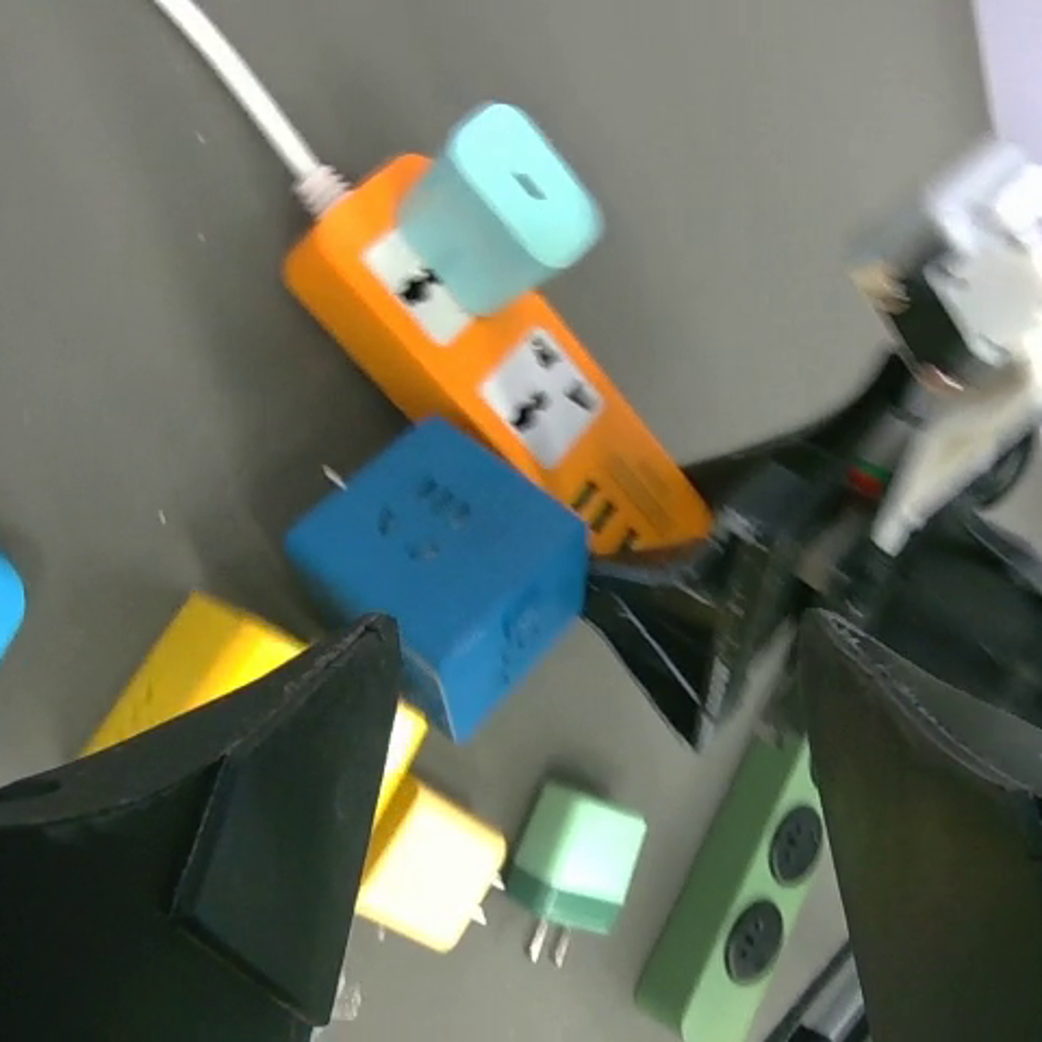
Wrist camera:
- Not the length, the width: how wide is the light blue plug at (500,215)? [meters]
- 0.050 m
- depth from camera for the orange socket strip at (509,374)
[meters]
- 0.264 m
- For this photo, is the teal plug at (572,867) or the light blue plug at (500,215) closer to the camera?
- The light blue plug
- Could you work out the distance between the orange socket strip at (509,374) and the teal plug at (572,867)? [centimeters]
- 17.7 cm
